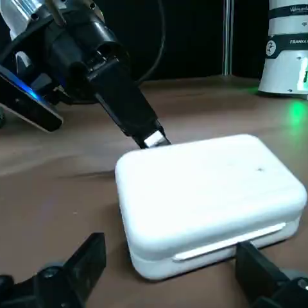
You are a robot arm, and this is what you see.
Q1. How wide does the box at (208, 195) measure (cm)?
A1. 10.6 cm wide.

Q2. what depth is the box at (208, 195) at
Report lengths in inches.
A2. Maybe 5.5 in.

